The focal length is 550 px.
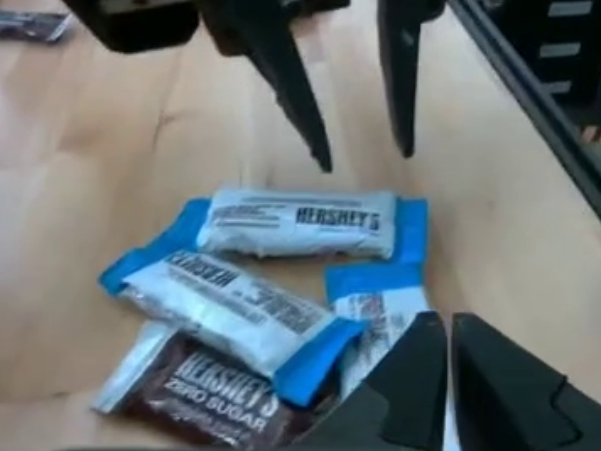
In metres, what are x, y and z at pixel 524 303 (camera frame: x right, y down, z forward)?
(0.078, 0.027, 0.181)

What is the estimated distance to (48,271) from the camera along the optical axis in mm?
217

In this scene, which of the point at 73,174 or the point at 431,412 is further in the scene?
the point at 73,174

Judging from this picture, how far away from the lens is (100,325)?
0.196 metres

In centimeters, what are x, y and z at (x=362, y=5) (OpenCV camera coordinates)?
(4.5, -15.6, 39.0)

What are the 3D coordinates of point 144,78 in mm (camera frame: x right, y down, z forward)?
(-84, -82, 326)

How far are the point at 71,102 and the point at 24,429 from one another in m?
0.191

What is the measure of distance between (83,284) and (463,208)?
0.481ft

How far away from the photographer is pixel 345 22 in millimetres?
370

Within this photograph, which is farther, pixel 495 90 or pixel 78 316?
pixel 495 90

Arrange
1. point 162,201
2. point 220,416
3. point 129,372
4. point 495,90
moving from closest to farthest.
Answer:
1. point 220,416
2. point 129,372
3. point 162,201
4. point 495,90

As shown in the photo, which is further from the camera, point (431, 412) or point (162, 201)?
point (162, 201)

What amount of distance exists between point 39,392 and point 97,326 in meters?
0.026

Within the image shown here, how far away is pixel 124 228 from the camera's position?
0.759 feet

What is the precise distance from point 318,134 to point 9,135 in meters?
0.169

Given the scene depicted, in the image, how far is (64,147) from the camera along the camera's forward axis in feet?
0.916

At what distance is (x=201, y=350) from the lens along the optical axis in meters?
0.173

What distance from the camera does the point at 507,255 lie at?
0.198 m

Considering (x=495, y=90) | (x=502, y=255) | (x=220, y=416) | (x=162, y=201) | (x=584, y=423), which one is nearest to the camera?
(x=584, y=423)

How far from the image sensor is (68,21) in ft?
1.238

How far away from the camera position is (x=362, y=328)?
165mm

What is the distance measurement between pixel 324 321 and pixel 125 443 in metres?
0.065

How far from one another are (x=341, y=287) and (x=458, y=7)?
0.280 m
